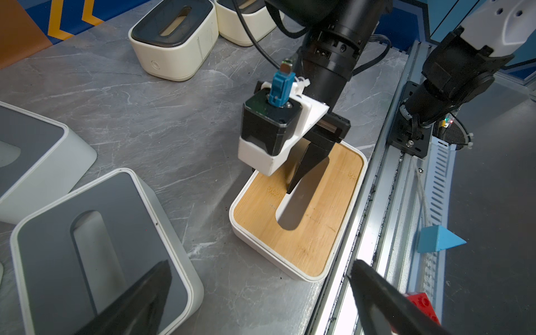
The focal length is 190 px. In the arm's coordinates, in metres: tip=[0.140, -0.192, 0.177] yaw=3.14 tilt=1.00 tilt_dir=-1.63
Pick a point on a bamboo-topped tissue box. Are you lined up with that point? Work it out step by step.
Bamboo-topped tissue box: pixel (313, 229)
Going straight down, the gripper lands at: (251, 277)
Gap right in the image ~ 0.067 m
Gap up in the image ~ 0.043 m
Image right, in the arm's axes = (cos(yaw), sin(yaw)) = (cos(3.14), sin(3.14)) = (-1.000, 0.002)
Image up, in the arm's axes = (-sin(yaw), cos(yaw)) = (-0.002, -1.000)
Move = gap right * image right + gap up * image up = 0.067 * (-1.000, 0.002) + 0.043 * (-0.002, -1.000) = (-0.067, -0.043) m
Target = tip + move = (0.140, -0.192) + (-0.067, -0.043) = (0.073, -0.235) m
Distance to move = sqrt((-0.067)**2 + (-0.043)**2) = 0.080 m
Lined up (within 0.02 m)? 0.080 >= 0.02, so no
